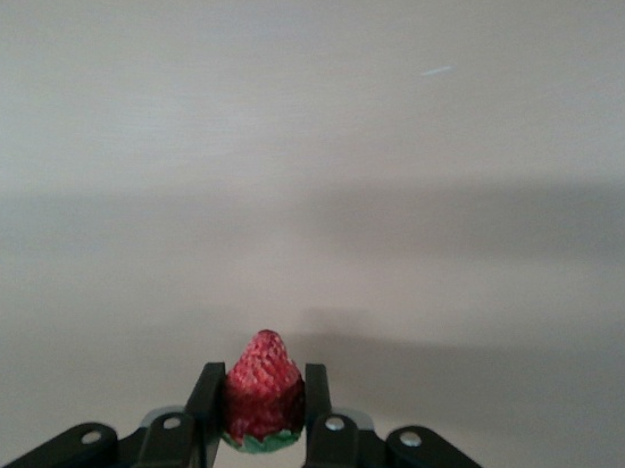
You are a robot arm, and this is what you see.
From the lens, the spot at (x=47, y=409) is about 9.0 inches away.
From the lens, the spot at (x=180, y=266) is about 7.9 inches away.
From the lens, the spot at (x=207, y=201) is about 7.7 inches away.
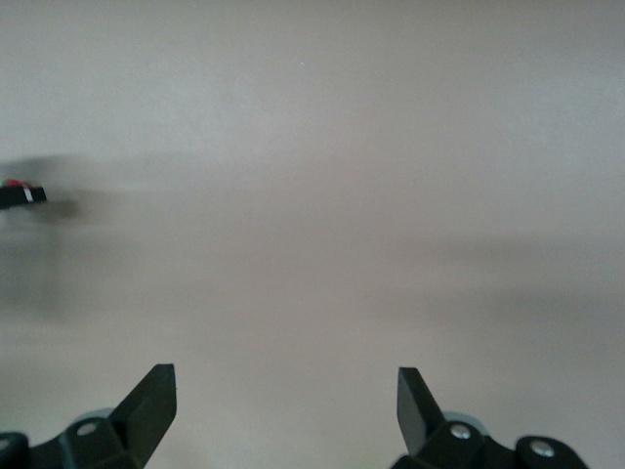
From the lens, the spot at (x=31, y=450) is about 4.1 inches away.
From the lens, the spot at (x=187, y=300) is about 23.5 inches away.
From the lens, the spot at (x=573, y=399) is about 22.1 inches away.
